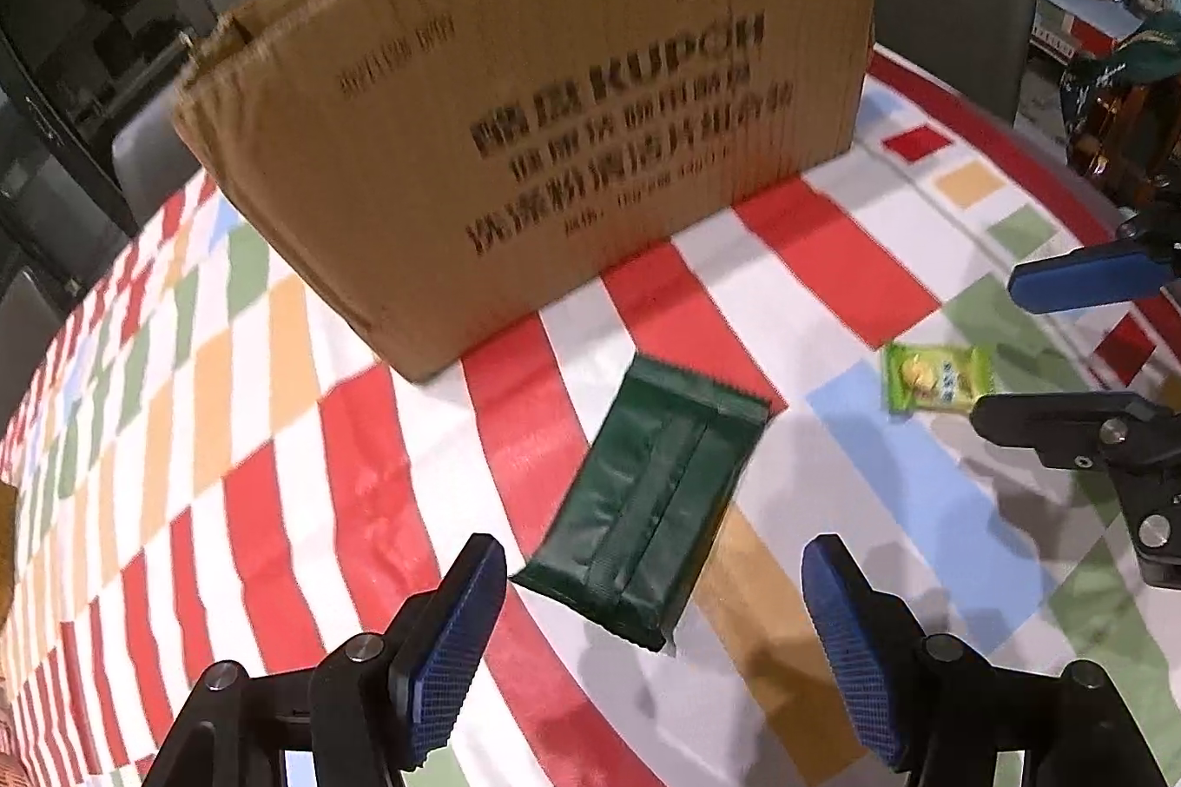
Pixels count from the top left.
Query: Tell me how wide the dark green packet near (x=628, y=542) is. (in cm) Digits only.
Result: 4.7
Query: how long is the thing, the dark green packet near (x=628, y=542)
(in cm) Digits only.
Result: 8.6
Query: Which one's nearer, the cardboard box or the small yellow-green packet near (x=932, y=377)?
Result: cardboard box
